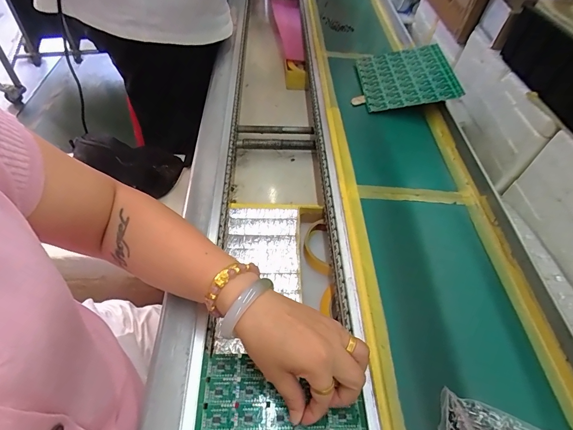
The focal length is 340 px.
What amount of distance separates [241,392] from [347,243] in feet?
0.652

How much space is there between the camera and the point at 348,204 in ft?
1.447

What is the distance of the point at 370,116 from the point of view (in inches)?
23.27

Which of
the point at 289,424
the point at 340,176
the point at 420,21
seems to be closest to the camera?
the point at 289,424

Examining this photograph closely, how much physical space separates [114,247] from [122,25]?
43.0 cm

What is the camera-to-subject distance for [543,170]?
19.17 inches

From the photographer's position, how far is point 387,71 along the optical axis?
636mm

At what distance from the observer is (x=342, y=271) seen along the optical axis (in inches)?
15.90

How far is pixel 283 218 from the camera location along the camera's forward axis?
1.860 feet

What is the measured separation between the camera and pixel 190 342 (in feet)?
1.096

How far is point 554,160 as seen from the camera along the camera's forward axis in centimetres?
47.1

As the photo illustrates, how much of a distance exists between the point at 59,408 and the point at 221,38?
665mm

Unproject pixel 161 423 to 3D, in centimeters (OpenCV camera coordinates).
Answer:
(-10.7, 17.8, 29.0)

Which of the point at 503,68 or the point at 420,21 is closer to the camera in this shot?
the point at 503,68

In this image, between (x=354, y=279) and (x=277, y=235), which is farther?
(x=277, y=235)

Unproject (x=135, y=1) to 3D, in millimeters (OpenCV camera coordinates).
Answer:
(-244, -346, 552)

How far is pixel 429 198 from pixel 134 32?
553mm

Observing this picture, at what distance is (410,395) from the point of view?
0.325 metres

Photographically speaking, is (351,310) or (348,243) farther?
(348,243)

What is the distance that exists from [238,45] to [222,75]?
0.568ft

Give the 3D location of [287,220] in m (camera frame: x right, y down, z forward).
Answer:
(0.001, 0.009, 0.565)

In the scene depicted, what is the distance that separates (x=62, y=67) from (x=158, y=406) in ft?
7.888

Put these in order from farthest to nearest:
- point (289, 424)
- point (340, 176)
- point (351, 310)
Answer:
1. point (340, 176)
2. point (351, 310)
3. point (289, 424)
